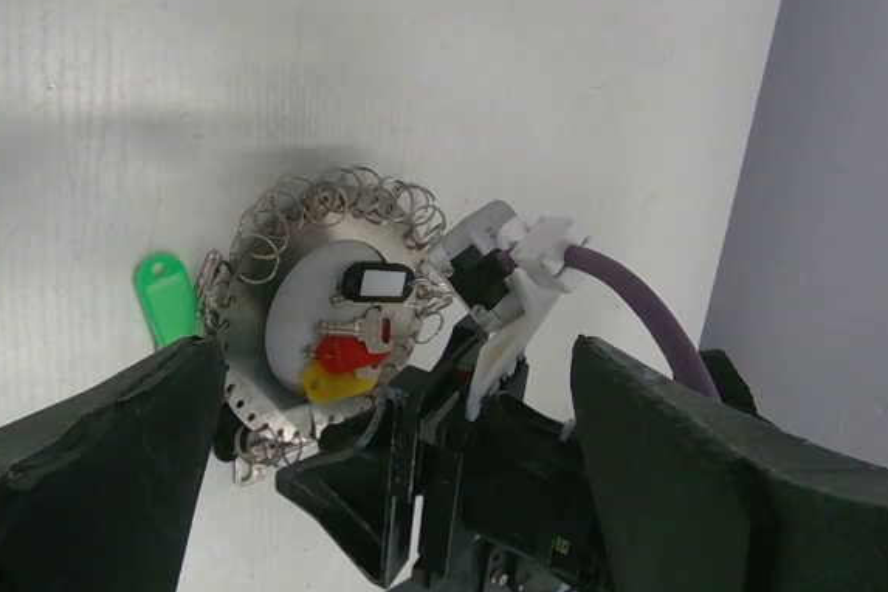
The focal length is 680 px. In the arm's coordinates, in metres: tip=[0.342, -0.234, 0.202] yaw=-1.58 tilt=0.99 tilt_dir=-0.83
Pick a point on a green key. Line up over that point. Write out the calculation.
Green key: at (166, 293)
Where the gripper would land: (69, 231)
Gap right in the picture ≈ 0.034 m
Gap up in the picture ≈ -0.033 m
Picture right, in the arm's axes = (cos(yaw), sin(yaw)) = (cos(-1.58), sin(-1.58)) = (-0.009, -1.000)
Picture up, in the arm's axes = (-sin(yaw), cos(yaw)) = (1.000, -0.009)
Move = gap right × picture right + gap up × picture up = 0.034 × (-0.009, -1.000) + (-0.033) × (1.000, -0.009) = (-0.033, -0.034) m
New position = tip + move = (0.342, -0.234) + (-0.033, -0.034) = (0.309, -0.268) m
Length of the move = √((-0.033)² + (-0.034)²) = 0.047 m
Lined up before moving (within 0.02 m)? 0.047 ≥ 0.02, so no
